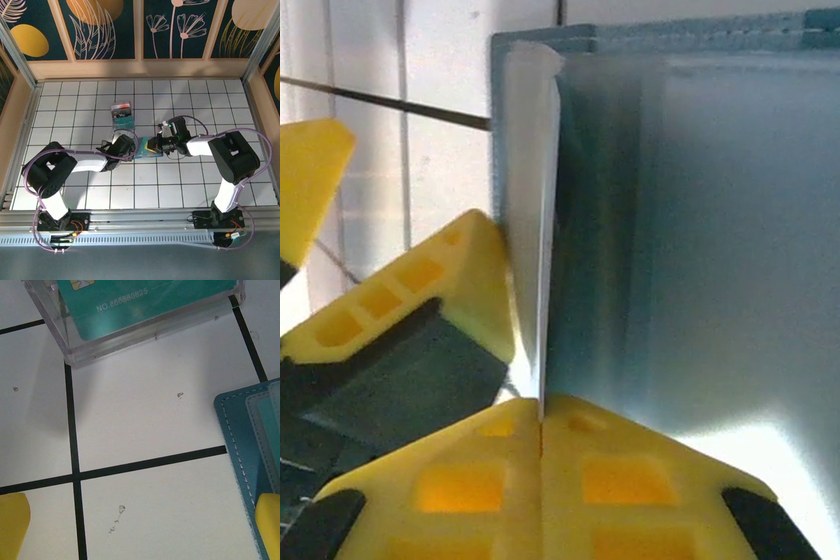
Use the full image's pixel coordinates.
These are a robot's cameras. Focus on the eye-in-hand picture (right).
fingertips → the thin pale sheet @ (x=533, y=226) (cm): 4.8
